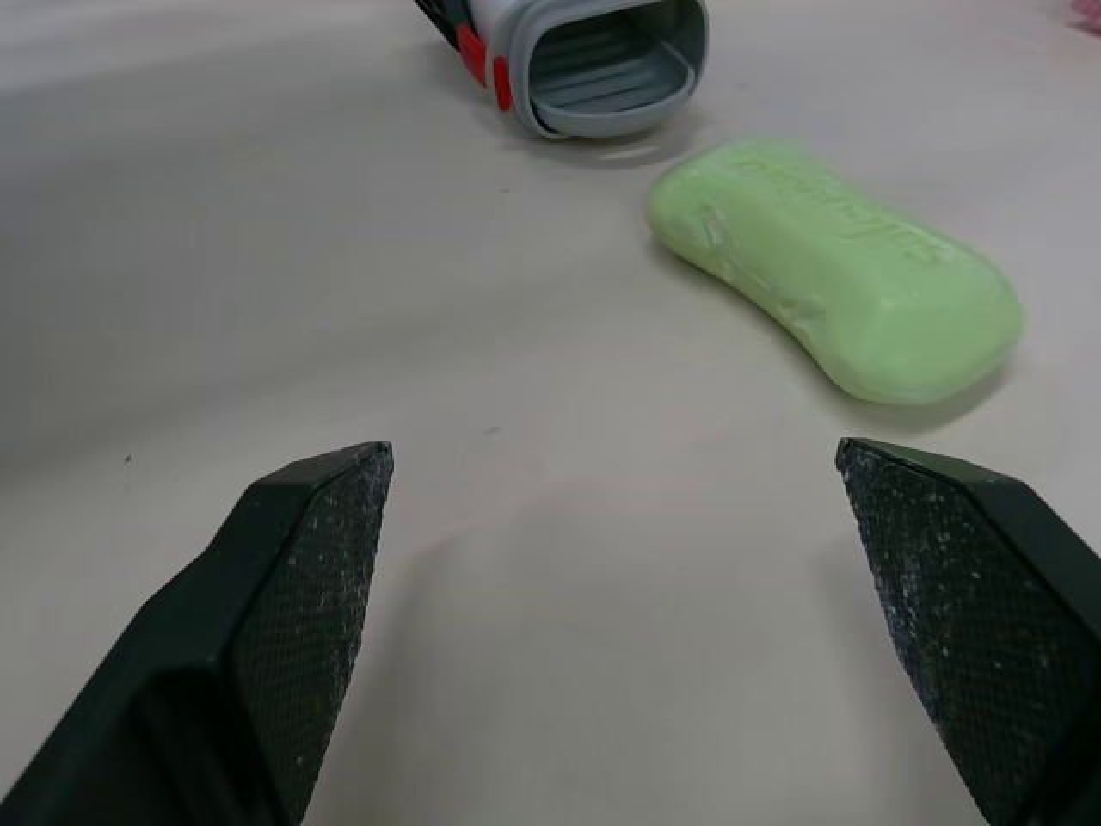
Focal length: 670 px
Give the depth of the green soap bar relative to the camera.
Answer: around 131 mm
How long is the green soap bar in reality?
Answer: around 86 mm
